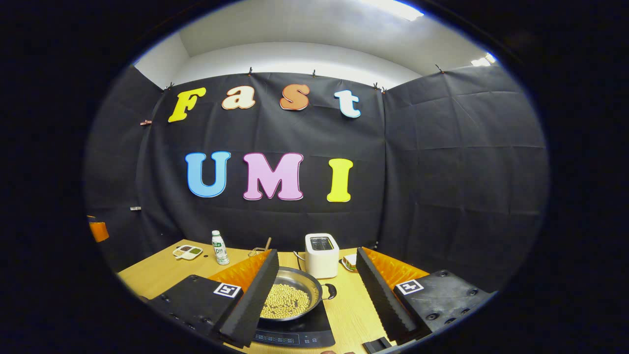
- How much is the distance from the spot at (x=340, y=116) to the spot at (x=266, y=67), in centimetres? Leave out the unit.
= 81.8
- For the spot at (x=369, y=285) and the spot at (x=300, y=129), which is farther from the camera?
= spot at (x=300, y=129)
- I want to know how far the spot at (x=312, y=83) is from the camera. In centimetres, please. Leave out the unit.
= 104.2
